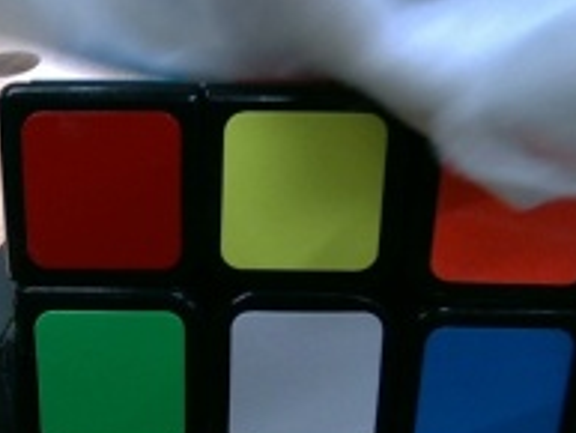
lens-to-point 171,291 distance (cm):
6.7
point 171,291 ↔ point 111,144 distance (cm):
1.6
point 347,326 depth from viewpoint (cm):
7.0
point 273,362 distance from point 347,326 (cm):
0.9
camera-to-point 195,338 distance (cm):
6.9
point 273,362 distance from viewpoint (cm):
7.0
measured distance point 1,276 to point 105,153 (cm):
3.0
